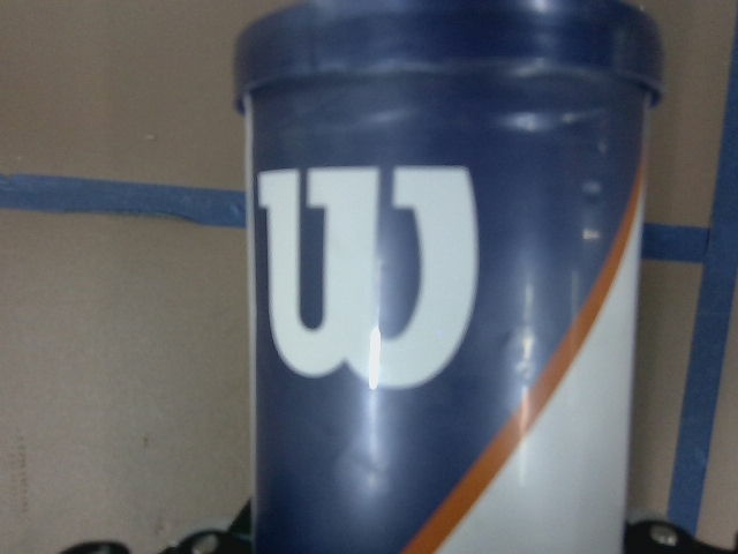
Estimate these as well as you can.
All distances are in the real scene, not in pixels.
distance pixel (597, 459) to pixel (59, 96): 15.2 cm
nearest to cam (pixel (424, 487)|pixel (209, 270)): pixel (424, 487)
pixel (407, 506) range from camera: 7.9 cm
